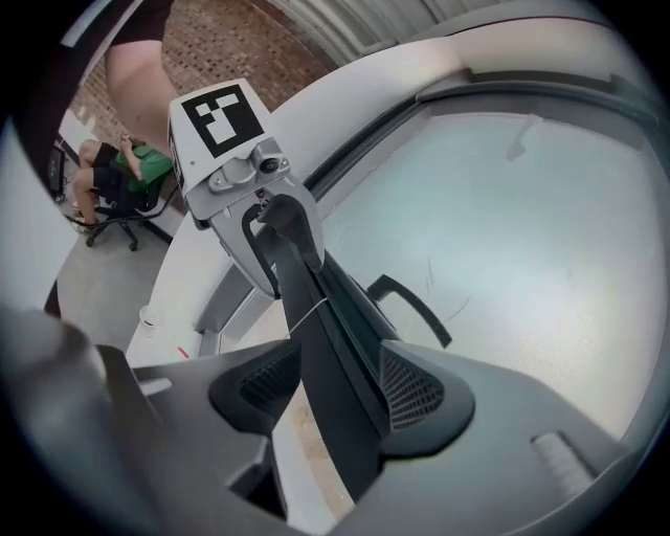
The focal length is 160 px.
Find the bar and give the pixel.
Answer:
(325, 335)

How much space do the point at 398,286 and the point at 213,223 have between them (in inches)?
8.85

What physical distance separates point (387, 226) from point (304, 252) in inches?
8.12

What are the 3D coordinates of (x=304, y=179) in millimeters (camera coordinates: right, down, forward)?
(-115, -290, 510)

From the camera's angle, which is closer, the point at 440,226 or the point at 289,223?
the point at 289,223

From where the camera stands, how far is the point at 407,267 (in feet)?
0.776

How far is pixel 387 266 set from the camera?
10.28 inches

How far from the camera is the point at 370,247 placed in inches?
12.34

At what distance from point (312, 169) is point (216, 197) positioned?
481 millimetres

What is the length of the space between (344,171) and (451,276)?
1.457 feet

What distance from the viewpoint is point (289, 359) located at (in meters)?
0.079

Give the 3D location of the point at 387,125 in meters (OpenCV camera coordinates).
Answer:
(0.183, -0.496, 0.449)

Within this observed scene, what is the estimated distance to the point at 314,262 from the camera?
17.5 centimetres

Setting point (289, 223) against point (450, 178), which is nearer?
point (289, 223)

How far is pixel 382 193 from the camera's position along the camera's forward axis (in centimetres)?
38.9

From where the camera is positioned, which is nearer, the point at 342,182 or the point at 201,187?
the point at 201,187

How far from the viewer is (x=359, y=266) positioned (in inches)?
11.95

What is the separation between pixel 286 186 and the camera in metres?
0.150
